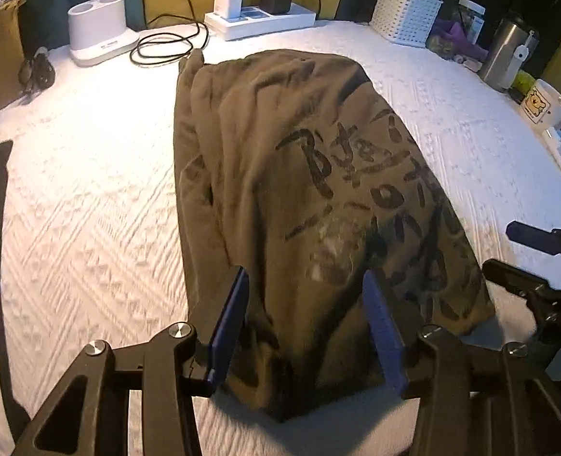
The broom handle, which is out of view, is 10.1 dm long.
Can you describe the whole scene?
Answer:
A dark brown piece of clothing with dark lettering lies on a table with a white, textured covering. Black gripper parts reach in from the bottom and the right side. Along the far edge are white devices, a black cable, a white basket, a metal tumbler and a mug.
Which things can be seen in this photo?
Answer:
A dark brown cloth garment, a white textured table covering, black gripper parts, a black cable, white devices, a white basket, a metal tumbler and a mug are in view.
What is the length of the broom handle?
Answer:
10.1 dm
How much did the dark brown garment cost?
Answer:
The photo can't tell us what the garment cost.
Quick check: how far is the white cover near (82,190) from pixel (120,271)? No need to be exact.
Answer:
8 cm
